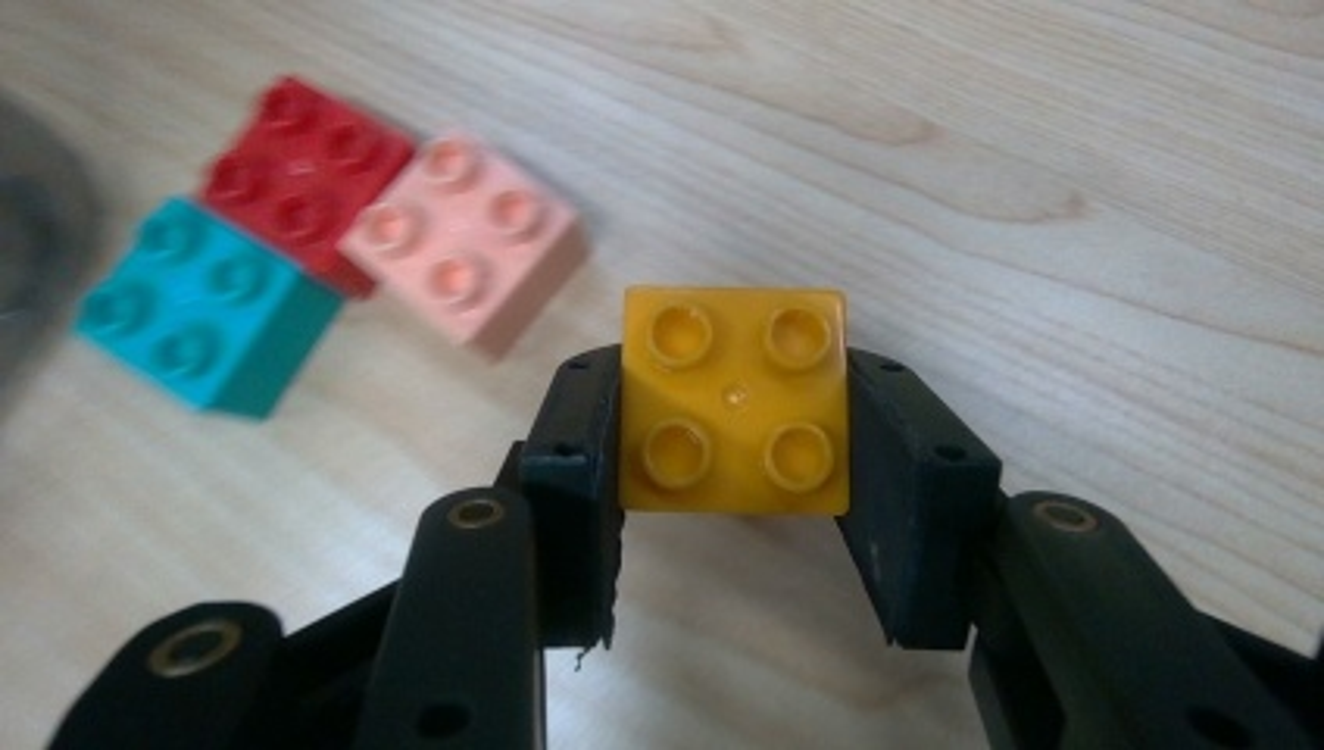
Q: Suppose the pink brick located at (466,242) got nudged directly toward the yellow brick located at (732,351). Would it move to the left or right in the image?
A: right
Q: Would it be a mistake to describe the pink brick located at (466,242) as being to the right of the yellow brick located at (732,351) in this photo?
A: yes
